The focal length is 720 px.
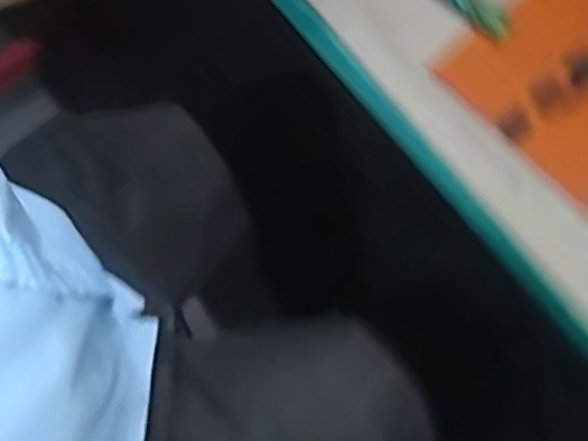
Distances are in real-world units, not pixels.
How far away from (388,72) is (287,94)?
9.98 inches

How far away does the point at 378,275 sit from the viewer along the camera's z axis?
65.7 cm

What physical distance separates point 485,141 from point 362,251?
0.965 feet

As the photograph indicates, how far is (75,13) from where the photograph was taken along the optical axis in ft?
2.09

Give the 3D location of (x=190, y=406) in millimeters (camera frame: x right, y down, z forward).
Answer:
(-71, 126, 516)

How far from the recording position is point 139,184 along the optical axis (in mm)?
585

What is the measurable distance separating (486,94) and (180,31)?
1.118 ft

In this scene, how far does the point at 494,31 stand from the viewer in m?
0.39

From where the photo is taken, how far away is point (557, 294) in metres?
0.35

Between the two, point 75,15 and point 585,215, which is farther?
point 75,15

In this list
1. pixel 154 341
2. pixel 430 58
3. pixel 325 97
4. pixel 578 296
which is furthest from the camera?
pixel 325 97

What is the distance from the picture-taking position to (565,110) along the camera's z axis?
14.82 inches

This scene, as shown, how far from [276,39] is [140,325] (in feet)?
0.87

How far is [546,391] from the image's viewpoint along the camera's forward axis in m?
0.60

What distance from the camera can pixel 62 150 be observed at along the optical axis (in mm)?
561

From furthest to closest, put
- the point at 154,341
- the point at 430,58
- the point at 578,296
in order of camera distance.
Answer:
1. the point at 154,341
2. the point at 430,58
3. the point at 578,296

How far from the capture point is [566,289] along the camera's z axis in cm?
34.8

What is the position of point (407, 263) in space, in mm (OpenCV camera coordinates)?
(99, 36, 637)

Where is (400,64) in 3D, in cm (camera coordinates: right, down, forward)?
(5.8, -8.5, 38.3)

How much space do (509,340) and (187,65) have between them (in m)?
0.36

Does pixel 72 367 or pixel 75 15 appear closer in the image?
pixel 72 367

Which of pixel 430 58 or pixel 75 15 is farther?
pixel 75 15
